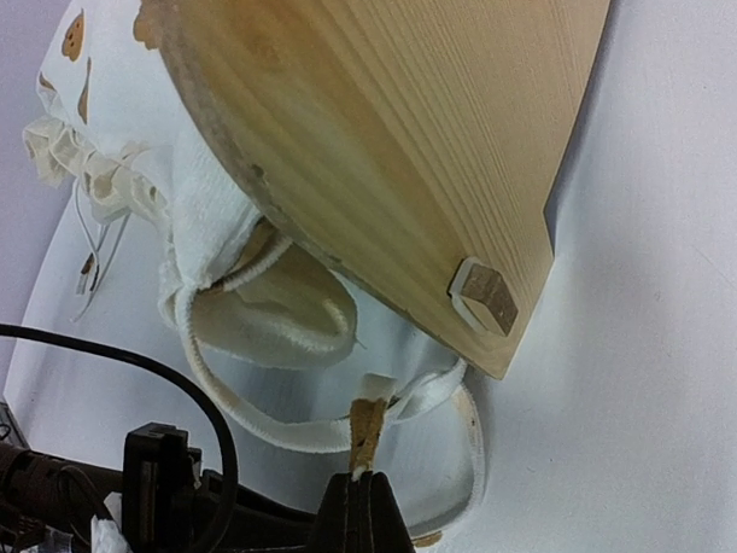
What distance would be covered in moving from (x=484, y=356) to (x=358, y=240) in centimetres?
8.4

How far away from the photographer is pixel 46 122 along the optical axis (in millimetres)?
279

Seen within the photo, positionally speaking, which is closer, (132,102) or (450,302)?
(450,302)

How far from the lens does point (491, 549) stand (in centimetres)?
14.7

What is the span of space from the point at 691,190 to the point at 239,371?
0.915 ft

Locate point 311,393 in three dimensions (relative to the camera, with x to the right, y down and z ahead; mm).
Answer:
(-31, 64, 221)

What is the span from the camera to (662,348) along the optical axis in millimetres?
145

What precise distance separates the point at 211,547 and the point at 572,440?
14.7 cm

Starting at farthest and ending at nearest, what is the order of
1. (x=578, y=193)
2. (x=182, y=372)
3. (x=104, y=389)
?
(x=104, y=389) → (x=182, y=372) → (x=578, y=193)

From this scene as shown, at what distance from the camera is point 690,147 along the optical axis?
16.5 cm

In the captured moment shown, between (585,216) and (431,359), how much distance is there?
10.3cm

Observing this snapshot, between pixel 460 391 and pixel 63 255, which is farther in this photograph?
pixel 63 255

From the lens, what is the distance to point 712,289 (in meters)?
0.14

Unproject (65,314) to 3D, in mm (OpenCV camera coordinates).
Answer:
(-391, 48, 436)

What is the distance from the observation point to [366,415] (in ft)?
0.36

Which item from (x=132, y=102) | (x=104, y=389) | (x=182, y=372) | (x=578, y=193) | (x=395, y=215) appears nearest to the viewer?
(x=395, y=215)

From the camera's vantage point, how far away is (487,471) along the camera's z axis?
163mm

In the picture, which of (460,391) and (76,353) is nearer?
(460,391)

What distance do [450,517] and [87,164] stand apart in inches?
10.72

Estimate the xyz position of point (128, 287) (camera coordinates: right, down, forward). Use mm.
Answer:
(-237, 11, 363)

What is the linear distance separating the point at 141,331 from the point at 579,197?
34.6 cm

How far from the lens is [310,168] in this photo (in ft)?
0.20

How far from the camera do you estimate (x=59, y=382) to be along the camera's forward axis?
387 mm
